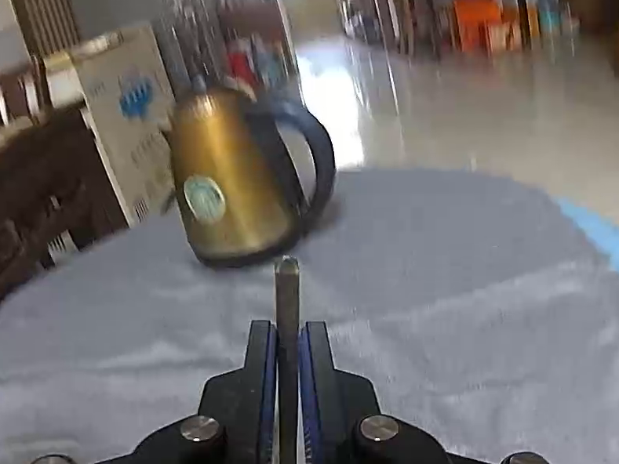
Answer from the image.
<question>Looking at the brass-coloured kettle, how wide is it? Roughly is fine.</question>
<answer>19 cm</answer>
